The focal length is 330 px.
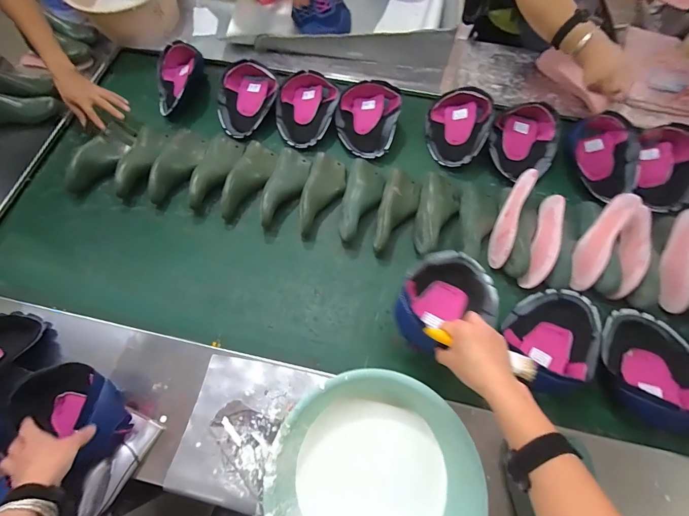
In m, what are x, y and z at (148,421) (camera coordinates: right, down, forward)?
(-0.351, 0.294, 0.599)

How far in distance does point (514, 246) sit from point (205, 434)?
0.703 meters

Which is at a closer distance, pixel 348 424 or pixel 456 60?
pixel 348 424

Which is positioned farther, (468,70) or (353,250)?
(468,70)

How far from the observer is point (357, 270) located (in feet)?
2.465

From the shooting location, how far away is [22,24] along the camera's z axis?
0.758m

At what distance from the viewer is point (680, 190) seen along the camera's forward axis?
0.759 meters

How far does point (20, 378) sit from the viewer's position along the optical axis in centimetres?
59.7

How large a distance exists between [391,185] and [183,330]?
0.582 meters

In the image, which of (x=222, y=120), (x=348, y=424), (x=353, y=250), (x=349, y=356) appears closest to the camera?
(x=348, y=424)

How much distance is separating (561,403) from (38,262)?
1.140m

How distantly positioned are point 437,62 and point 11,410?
119.2 cm

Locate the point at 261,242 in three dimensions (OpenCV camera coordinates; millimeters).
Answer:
(-194, -37, 783)

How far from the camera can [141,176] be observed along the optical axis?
2.678ft

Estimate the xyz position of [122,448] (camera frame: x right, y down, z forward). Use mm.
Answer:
(-379, 326, 571)

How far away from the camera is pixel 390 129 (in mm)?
813

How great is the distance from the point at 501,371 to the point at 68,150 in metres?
1.137

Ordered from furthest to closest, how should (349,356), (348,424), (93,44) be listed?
(93,44), (349,356), (348,424)

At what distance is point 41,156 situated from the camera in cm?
85.3

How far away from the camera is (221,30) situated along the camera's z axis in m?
0.991

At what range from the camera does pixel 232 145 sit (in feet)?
2.806

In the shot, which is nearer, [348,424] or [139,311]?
[348,424]

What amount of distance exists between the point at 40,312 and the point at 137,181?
0.347m
